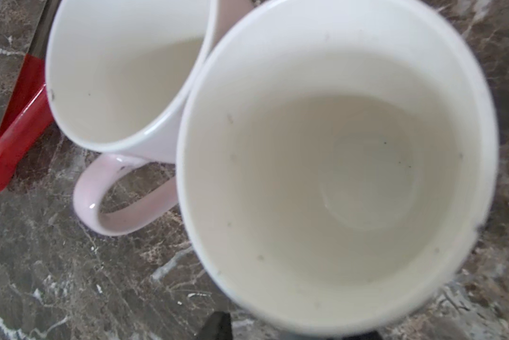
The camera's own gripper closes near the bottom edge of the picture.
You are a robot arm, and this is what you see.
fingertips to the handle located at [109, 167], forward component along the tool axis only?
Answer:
4.5 centimeters
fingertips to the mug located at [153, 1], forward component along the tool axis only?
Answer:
8.7 centimeters
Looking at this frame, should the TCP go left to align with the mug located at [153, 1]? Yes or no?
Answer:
yes
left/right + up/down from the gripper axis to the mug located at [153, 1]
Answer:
5.6 centimeters to the left / 7.7 centimeters up
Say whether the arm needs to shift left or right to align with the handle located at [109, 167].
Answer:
left
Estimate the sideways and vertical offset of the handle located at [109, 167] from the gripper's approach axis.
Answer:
6.7 centimeters to the left / 2.4 centimeters up
